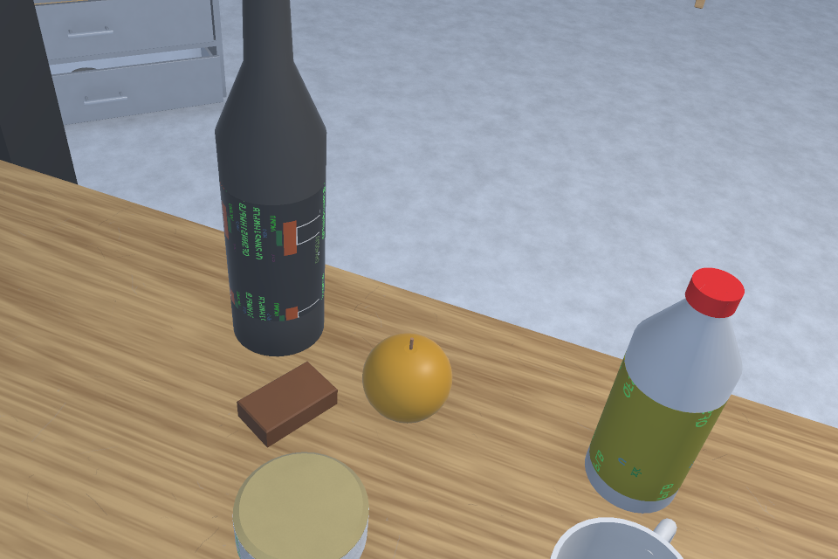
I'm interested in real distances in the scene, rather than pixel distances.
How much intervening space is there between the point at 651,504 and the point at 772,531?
0.090 metres

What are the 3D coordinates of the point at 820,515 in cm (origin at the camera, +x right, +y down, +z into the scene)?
(29.1, 17.1, 54.1)

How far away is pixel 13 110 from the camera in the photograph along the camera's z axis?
143.8 cm

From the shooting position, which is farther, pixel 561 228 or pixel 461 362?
pixel 561 228

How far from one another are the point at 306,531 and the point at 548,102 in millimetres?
2125

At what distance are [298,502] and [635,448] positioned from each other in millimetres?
221

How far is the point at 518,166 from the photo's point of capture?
208.3 cm

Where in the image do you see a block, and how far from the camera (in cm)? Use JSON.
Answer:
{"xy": [286, 403], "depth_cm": 55.0}

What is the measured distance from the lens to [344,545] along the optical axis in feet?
1.484

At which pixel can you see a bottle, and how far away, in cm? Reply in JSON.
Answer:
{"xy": [667, 396], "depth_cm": 45.4}

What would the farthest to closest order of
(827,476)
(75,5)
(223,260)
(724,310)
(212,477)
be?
(75,5)
(223,260)
(827,476)
(212,477)
(724,310)

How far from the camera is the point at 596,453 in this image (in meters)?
0.530

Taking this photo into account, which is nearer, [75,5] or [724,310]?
[724,310]

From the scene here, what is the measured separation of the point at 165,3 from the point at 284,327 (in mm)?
1675

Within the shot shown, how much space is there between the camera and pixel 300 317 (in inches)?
23.27

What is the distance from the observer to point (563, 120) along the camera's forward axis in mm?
2312

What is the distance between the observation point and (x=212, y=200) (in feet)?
6.003

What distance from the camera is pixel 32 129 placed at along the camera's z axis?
1498 millimetres

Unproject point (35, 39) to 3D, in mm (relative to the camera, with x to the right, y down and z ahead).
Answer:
(-736, -460, 1437)
